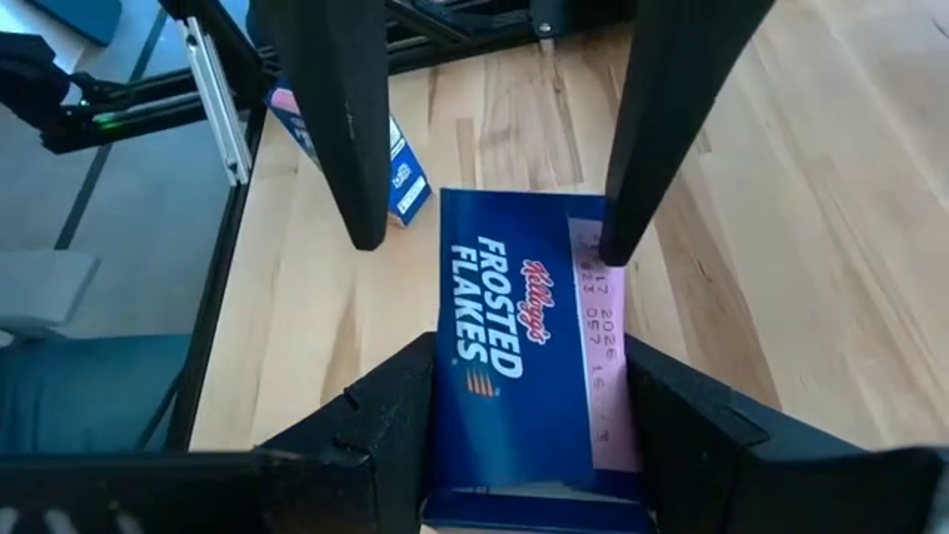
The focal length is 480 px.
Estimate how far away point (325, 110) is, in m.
0.089
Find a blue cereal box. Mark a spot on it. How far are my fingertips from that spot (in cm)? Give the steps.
Where the fingertips would meet: pixel (532, 350), depth: about 10.9 cm
Blue cereal box: pixel (536, 465), depth: about 8.1 cm
Forward = object depth - fingertip depth = 8.1 - 10.9 = -2.8 cm
Right of the fingertips: about -0.2 cm
Down from the fingertips: about 1.5 cm
Total distance = sqrt(forward^2 + right^2 + down^2) = sqrt((-2.8)^2 + (-0.2)^2 + 1.5^2) = 3.2 cm
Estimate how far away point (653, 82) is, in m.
0.082
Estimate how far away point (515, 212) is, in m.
0.110
